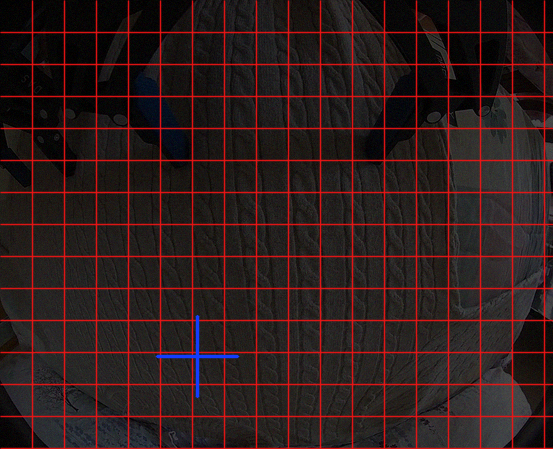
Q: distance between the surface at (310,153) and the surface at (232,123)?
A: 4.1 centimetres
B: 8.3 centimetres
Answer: A: 4.1 centimetres
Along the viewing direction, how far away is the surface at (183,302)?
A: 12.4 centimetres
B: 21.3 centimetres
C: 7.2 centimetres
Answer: A: 12.4 centimetres
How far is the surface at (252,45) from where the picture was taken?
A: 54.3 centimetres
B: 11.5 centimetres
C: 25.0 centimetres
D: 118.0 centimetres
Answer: B: 11.5 centimetres
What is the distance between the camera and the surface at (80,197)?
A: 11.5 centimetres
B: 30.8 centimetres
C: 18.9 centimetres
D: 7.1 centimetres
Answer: A: 11.5 centimetres
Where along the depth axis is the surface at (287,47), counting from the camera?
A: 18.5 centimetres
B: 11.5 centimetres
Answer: B: 11.5 centimetres
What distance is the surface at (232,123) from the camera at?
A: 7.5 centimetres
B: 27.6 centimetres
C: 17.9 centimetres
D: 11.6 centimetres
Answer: D: 11.6 centimetres
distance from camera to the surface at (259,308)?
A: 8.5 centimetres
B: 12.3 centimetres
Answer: B: 12.3 centimetres
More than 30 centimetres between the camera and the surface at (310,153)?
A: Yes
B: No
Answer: B: No
